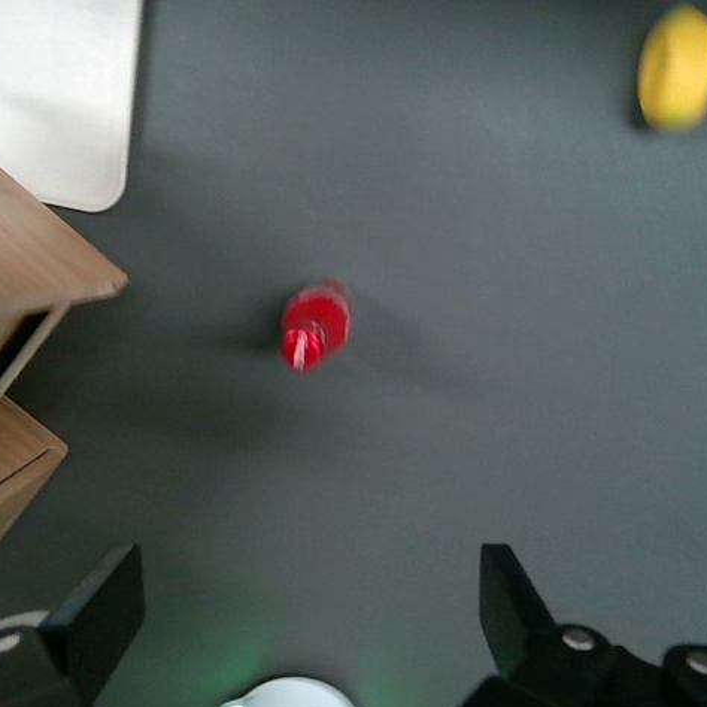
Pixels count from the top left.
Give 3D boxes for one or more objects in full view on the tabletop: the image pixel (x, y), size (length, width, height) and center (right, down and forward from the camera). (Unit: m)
- red bottle: [315, 322]; [0.046, 0.041, 0.199]; [-0.025, -0.031, 0.465] m

